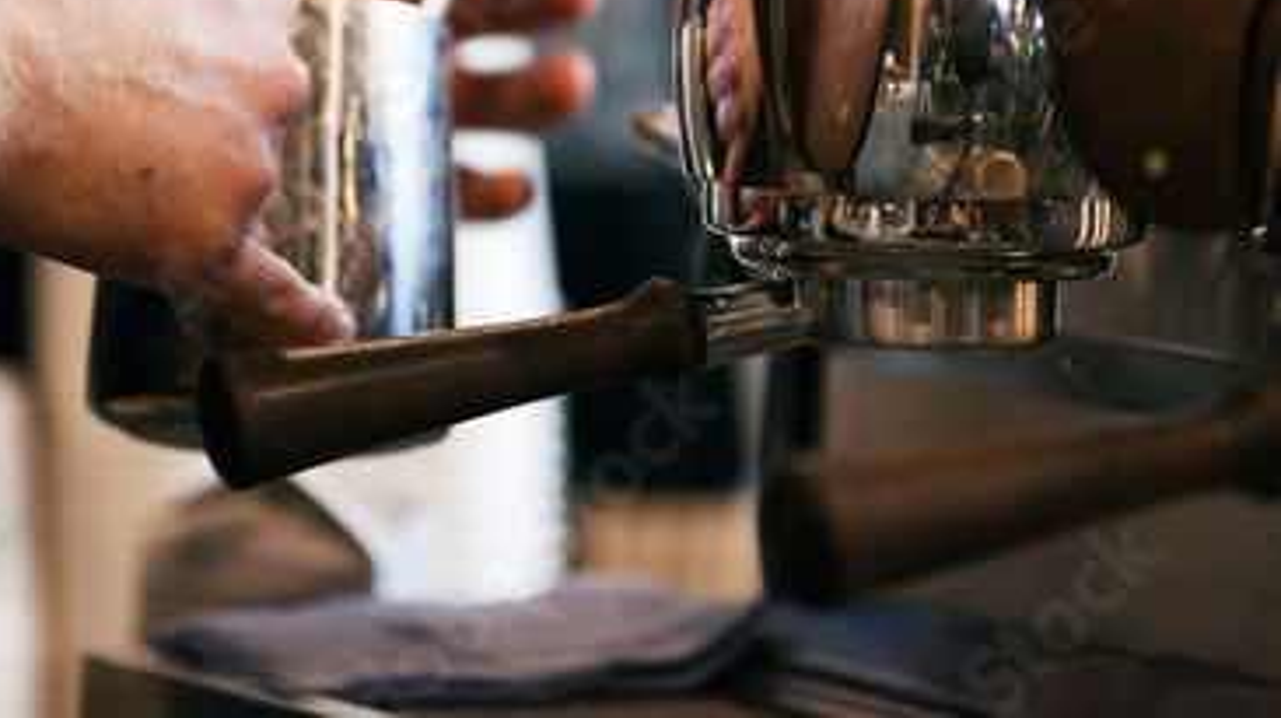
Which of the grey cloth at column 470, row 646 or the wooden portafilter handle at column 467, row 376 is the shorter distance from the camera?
the wooden portafilter handle

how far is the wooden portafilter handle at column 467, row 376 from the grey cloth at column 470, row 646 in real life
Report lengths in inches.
roughly 8.7 in

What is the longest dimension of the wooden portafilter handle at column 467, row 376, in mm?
roughly 119 mm

